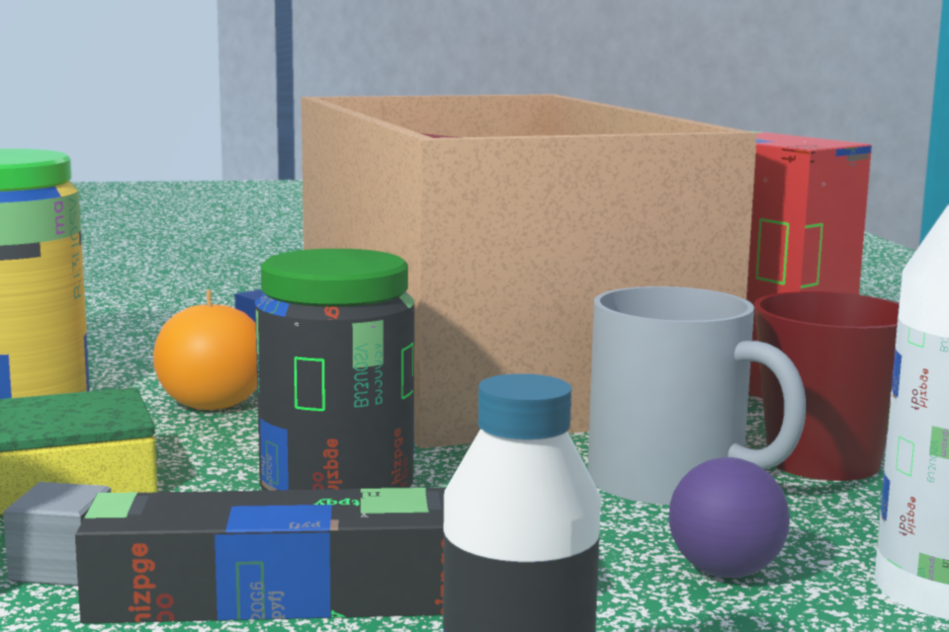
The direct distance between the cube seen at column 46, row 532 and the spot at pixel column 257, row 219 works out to 935 millimetres.
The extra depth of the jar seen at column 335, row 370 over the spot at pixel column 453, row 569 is 187 millimetres.
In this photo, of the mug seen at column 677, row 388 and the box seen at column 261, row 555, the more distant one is the mug.
